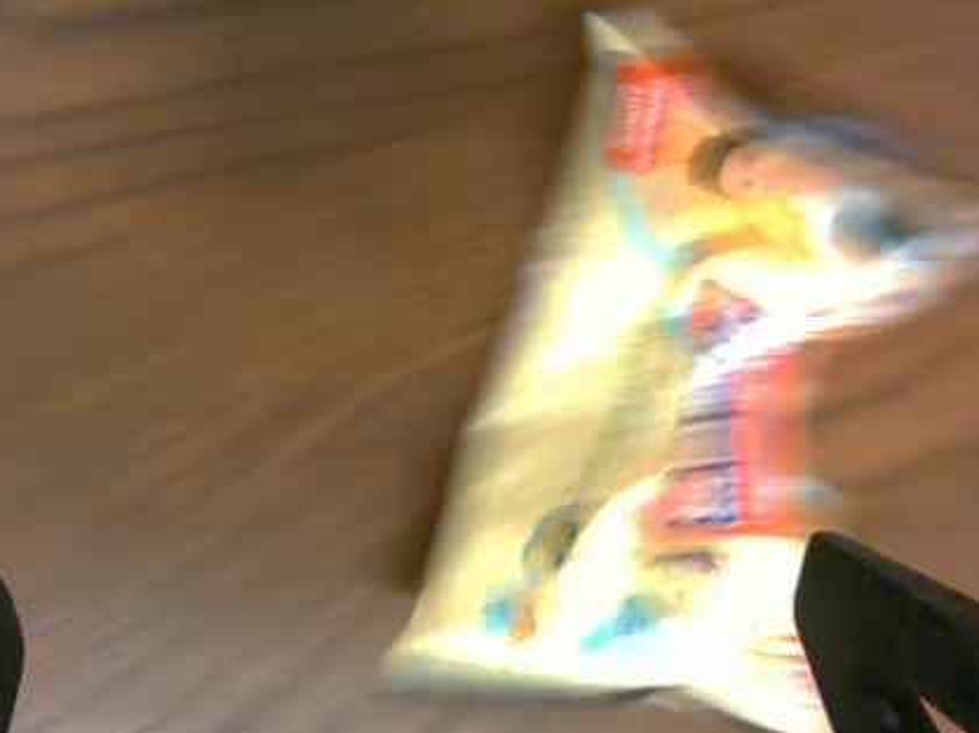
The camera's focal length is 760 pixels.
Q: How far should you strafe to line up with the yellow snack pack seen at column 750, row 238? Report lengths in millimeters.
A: Right by 124 mm
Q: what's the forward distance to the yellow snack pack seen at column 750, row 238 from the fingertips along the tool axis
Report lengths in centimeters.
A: 18.0 cm
